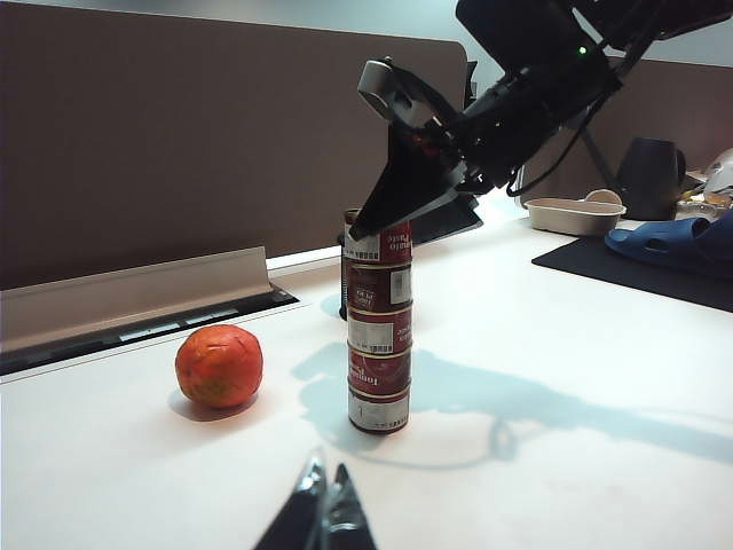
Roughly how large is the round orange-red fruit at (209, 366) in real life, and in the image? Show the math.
Actual span ≈ 6.9 cm
Edges: (175, 366), (261, 366)
Span in pixels = 261 − 175 = 86 px
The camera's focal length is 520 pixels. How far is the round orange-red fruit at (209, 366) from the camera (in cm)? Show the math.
Distance = focal length × actual span ÷ span in pixels = 520 × 6.9 ÷ 86 = 41.7 cm
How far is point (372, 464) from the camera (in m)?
0.392
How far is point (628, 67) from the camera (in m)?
0.329
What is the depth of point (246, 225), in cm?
74.9
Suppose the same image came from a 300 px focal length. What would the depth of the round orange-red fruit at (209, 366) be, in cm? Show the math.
Distance = focal length × actual span ÷ span in pixels = 300 × 6.9 ÷ 86 = 24.1 cm
